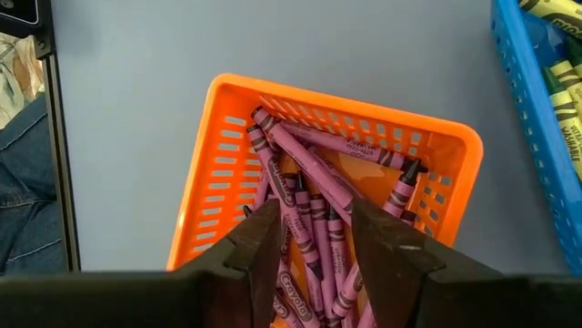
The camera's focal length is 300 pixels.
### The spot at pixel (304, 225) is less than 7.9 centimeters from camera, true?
nope

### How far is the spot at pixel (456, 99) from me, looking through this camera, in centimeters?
~14.8 centimeters

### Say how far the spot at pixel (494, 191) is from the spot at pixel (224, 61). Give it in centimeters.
~17.6 centimeters

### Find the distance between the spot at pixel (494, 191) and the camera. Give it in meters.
~0.141 meters

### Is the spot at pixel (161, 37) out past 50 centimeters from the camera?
nope

